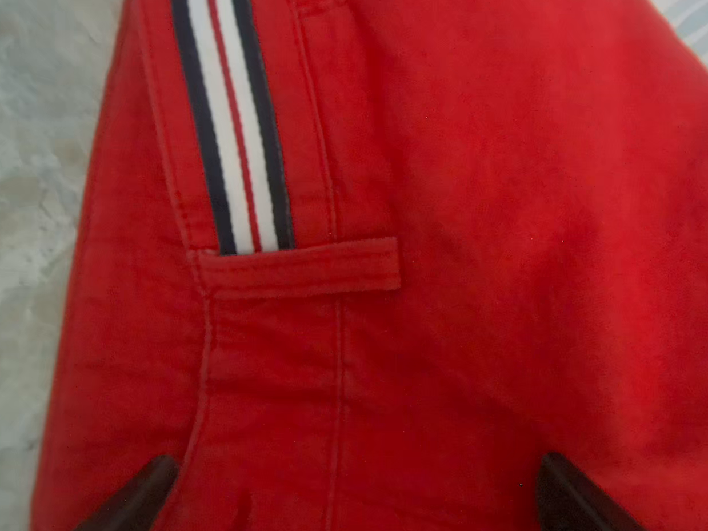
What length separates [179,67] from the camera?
10.8 cm

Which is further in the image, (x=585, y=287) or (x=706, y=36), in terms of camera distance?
(x=706, y=36)

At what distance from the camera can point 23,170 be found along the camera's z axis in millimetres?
101

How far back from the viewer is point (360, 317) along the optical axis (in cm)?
10.8

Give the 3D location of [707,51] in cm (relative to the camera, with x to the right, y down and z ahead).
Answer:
(23.5, -13.4, 24.8)

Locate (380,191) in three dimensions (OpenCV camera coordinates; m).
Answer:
(0.007, -0.019, 0.105)

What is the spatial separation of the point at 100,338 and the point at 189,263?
0.091 feet

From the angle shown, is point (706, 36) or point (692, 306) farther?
point (706, 36)

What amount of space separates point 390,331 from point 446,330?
0.015 meters

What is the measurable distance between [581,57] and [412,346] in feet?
0.283

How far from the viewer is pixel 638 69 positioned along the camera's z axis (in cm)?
10.4

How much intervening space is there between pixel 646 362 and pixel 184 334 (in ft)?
0.393

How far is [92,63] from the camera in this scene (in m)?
0.110

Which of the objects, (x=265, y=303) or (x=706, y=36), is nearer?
(x=265, y=303)

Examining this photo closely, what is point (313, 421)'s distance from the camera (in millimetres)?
105

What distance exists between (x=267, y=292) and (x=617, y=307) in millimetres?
90

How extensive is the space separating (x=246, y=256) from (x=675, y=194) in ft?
0.384

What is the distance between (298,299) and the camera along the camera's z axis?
0.108m

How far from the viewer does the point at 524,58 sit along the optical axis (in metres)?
0.098

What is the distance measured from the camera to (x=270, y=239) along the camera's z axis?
0.106 m

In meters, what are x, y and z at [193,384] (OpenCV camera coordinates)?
(-0.043, 0.029, 0.103)
